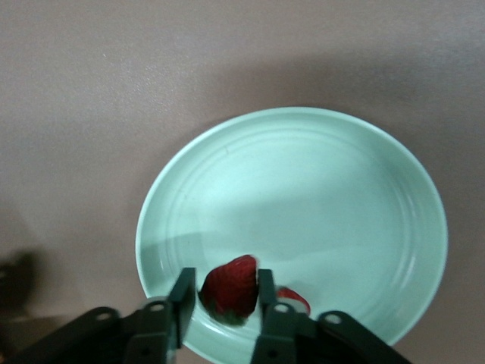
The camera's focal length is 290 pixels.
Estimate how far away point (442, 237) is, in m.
0.18
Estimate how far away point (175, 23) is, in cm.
17.3
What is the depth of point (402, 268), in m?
0.20
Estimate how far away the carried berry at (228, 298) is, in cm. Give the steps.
Physical size ≈ 2.7 cm
Edges: (228, 262), (228, 318)
Size in pixels = 318 − 262 = 56 px
Depth = focal length × physical size ÷ size in pixels = 290 × 2.7 ÷ 56 = 14.0 cm
